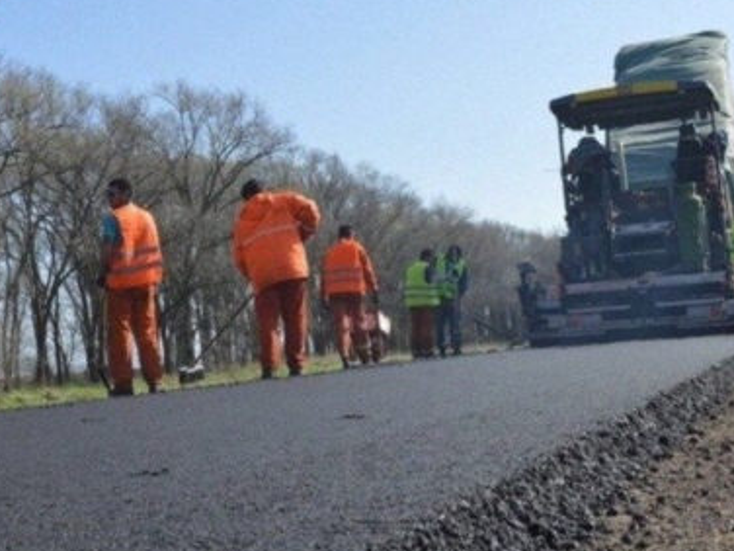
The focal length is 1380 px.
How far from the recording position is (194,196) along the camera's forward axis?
53055mm

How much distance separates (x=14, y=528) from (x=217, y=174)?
5024cm

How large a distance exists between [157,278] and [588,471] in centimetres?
616

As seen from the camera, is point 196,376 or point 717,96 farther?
point 717,96

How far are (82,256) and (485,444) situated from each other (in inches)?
1638

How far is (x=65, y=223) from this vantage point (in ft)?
150

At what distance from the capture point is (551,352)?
552 inches

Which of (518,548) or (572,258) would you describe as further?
(572,258)

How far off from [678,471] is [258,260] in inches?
277

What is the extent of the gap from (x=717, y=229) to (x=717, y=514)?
15.7 meters

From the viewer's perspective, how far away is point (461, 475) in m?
3.97

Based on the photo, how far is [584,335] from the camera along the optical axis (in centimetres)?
1908

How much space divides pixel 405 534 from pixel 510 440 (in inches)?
74.7

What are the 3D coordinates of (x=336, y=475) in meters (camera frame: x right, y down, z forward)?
(-0.09, 0.59, 4.04)

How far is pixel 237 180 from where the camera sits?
5406cm

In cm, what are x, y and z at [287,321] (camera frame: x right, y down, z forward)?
(-68, 39, 1177)

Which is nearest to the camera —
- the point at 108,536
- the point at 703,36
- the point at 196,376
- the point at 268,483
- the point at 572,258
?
the point at 108,536

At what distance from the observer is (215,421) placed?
6259mm

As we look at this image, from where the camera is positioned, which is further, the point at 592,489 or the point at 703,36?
the point at 703,36

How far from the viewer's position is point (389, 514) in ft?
10.8

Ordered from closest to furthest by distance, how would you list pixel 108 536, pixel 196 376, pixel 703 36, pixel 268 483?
1. pixel 108 536
2. pixel 268 483
3. pixel 196 376
4. pixel 703 36

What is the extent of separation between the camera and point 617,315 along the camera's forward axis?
62.1ft

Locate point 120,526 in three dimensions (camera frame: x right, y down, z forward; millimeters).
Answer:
(-587, 597, 3234)
